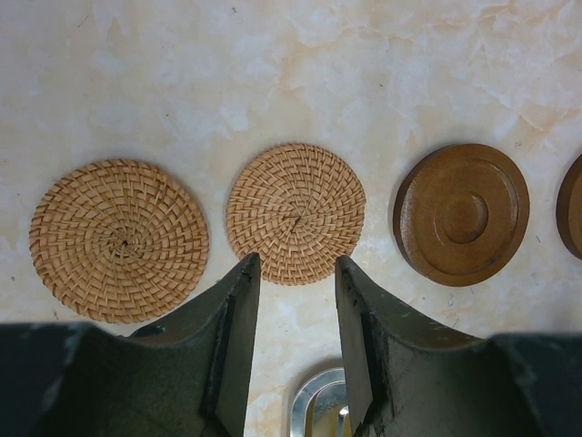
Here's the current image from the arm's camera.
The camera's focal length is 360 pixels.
(1) What's the distance from my viewpoint to pixel [405, 84]? (in centimeters) Digits only.
Solution: 25.1
(2) Give me the direct distance from pixel [245, 87] to pixel [405, 84]. (in centimeters) Digits only.
Solution: 11.3
(3) How far away from the viewer does pixel [12, 120] sit? (in centimeters) Digits only.
Solution: 21.0
(4) Range to pixel [245, 87]? (in centimeters) Digits only.
Solution: 23.2
